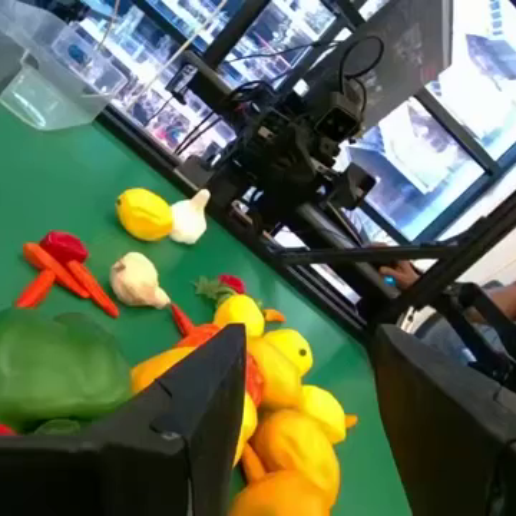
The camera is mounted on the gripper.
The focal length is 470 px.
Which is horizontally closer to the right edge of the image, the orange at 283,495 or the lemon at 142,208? the orange
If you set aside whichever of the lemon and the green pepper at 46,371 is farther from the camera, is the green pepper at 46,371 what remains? yes
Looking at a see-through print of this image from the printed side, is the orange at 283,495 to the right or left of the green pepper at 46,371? right
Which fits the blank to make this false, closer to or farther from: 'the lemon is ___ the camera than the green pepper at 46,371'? closer to
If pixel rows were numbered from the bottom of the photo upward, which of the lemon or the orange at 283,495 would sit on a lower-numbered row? the orange
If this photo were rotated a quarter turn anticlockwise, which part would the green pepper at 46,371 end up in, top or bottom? bottom
